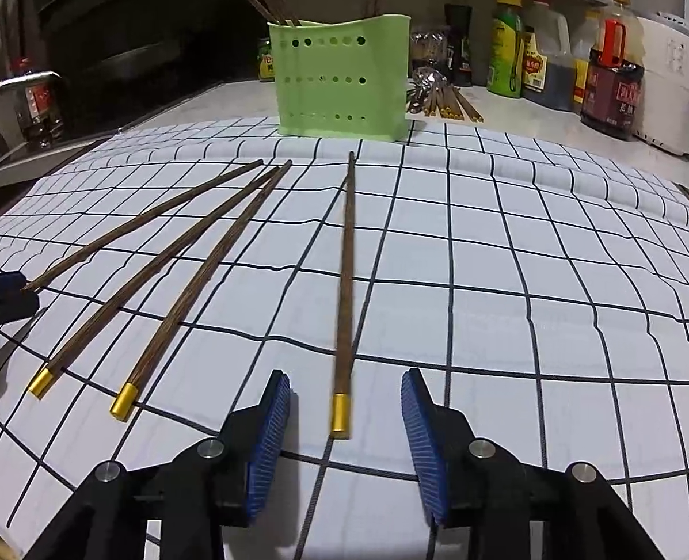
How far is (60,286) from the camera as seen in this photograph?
18.3 cm

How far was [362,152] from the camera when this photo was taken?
0.985 feet

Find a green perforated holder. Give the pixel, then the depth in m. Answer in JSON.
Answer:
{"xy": [339, 76], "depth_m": 0.308}

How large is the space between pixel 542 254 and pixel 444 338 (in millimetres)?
99

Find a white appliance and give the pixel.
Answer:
[676,85]

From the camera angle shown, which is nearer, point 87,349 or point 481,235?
point 87,349

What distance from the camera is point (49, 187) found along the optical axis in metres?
0.337

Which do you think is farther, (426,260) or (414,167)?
(414,167)

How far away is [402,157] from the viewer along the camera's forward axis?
0.958ft

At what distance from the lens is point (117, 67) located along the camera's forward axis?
548 mm

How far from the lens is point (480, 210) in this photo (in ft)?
0.770

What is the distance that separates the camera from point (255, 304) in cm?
16.6

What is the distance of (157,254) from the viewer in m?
0.204

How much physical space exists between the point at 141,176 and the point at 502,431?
37.1 centimetres

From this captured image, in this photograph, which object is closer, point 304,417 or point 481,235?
point 304,417

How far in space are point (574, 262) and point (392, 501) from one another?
0.576ft

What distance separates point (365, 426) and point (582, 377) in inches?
3.81

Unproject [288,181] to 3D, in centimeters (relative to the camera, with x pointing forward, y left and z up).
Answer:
(27.3, 4.4, 7.9)

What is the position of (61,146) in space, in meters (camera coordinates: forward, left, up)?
(0.553, 0.619, 0.302)
